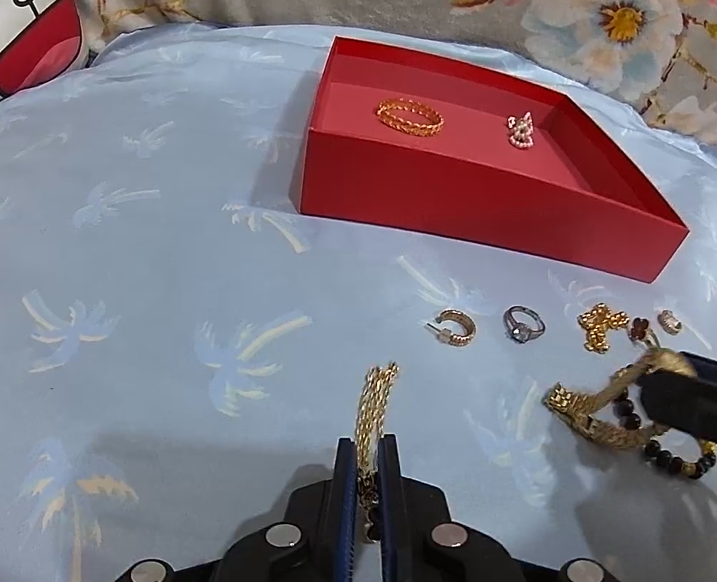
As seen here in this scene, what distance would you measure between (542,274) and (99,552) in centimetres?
24.1

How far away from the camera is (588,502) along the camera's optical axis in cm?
13.3

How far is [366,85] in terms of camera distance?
395 millimetres

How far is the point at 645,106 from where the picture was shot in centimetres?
51.3

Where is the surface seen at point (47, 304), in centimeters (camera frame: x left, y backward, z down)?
(13.2, -15.4, 0.2)

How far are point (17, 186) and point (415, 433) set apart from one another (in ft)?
0.89

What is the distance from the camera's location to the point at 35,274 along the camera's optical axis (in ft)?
0.54

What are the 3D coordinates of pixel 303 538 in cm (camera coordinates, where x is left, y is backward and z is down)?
(1.1, -7.3, 4.6)

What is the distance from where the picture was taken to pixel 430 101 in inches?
15.72

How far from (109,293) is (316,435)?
0.11m

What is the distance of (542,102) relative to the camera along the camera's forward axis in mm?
398

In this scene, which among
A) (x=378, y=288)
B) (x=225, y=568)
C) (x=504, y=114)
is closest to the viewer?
(x=225, y=568)

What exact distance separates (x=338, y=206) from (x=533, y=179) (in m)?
0.10

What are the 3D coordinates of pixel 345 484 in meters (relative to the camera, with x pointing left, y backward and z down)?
(0.003, -0.093, 0.044)

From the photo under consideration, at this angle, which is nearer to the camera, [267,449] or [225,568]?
[225,568]

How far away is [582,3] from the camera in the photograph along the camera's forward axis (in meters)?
0.41

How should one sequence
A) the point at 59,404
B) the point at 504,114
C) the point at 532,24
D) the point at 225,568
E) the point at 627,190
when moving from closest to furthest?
1. the point at 225,568
2. the point at 59,404
3. the point at 627,190
4. the point at 504,114
5. the point at 532,24

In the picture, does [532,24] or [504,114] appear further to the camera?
[532,24]

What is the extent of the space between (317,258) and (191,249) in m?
0.06

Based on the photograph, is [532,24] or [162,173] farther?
[532,24]

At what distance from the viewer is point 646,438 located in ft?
0.50

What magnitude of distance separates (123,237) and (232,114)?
16.7 cm

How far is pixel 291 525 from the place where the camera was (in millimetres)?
77
